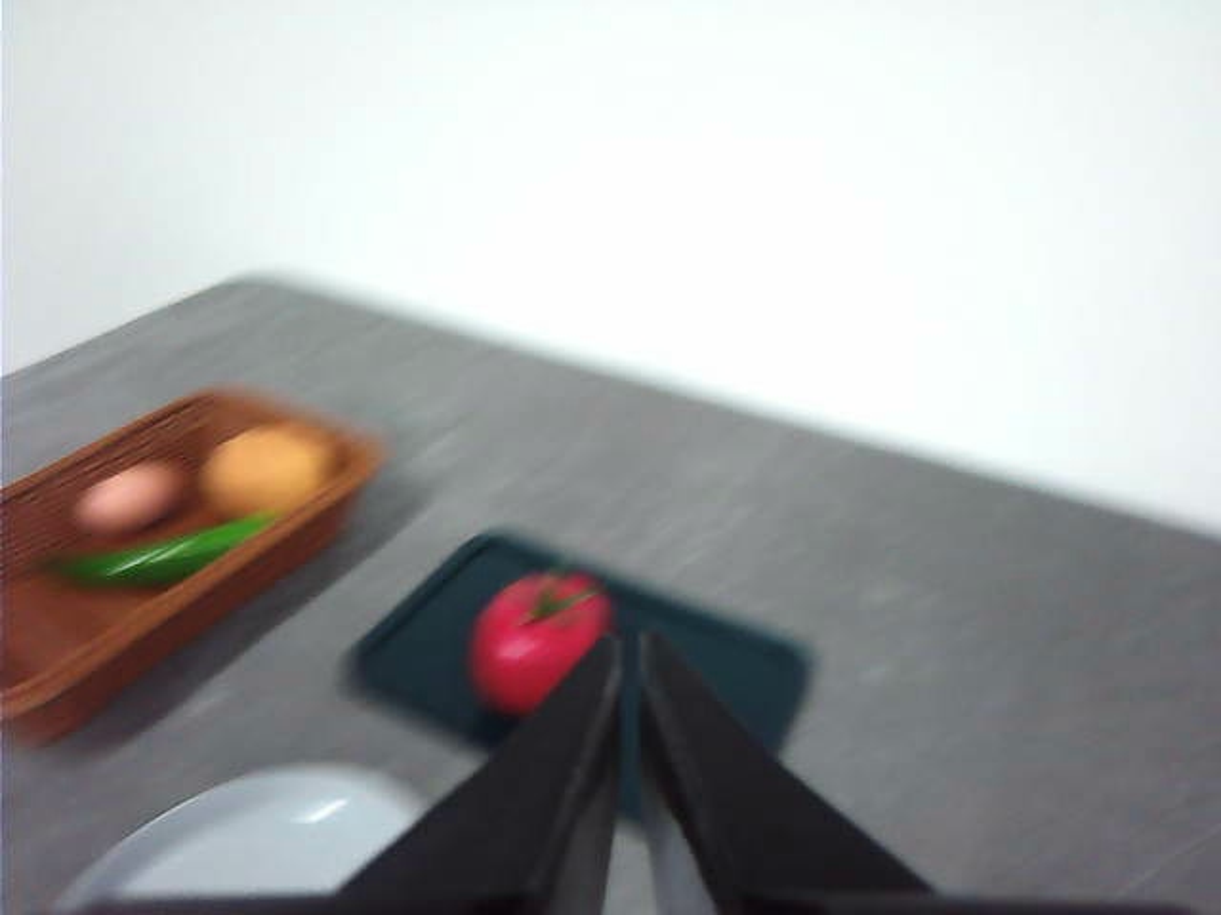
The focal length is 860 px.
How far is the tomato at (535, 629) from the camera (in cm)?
50.2
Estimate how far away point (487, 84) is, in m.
0.777
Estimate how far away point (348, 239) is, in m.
0.947
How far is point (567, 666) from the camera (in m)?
0.482
